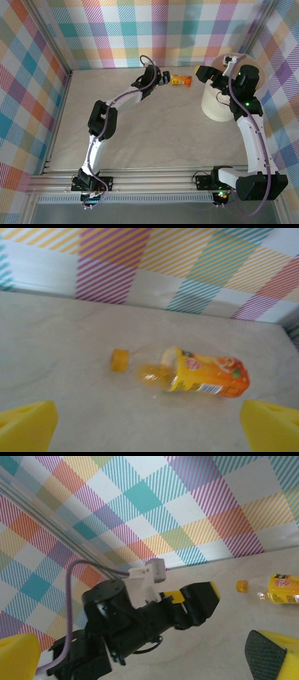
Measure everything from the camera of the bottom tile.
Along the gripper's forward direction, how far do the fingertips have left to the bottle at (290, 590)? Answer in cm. around 27.0 cm
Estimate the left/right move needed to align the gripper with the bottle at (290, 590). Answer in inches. right by 11.4 in
